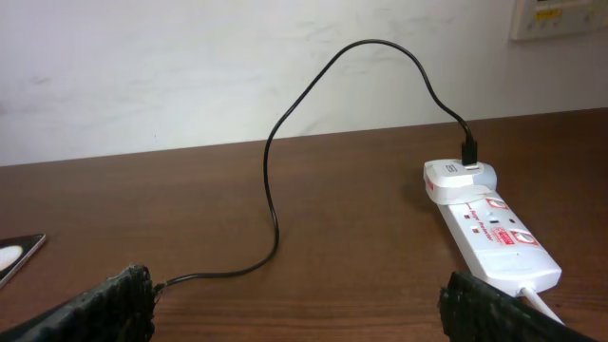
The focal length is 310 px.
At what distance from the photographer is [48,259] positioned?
0.388m

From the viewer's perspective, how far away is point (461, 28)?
1.728 feet

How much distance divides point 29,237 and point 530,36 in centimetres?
84.2

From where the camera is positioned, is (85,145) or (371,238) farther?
(85,145)

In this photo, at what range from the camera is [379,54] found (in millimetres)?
554

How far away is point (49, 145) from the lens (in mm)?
675

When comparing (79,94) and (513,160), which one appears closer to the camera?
(513,160)

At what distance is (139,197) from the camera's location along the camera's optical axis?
498 millimetres

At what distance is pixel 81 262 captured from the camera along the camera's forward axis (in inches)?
14.79

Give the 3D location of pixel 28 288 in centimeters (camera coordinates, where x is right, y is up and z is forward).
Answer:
(-31.2, -13.5, 34.8)

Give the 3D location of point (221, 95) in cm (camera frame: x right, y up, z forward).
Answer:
(-15.5, 14.5, 60.2)

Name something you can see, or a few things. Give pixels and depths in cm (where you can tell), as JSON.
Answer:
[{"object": "socket", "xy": [489, 228], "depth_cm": 29.6}, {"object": "wall plate", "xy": [560, 17], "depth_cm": 50.6}, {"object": "plug", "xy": [469, 151], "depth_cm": 34.3}, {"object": "cable", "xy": [275, 220]}]

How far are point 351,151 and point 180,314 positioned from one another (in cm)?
36.2

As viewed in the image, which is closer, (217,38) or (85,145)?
(217,38)

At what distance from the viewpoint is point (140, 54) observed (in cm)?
57.2

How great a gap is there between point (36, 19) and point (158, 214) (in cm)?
44.7

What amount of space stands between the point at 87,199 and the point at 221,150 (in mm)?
242

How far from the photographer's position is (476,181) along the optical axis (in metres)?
0.333
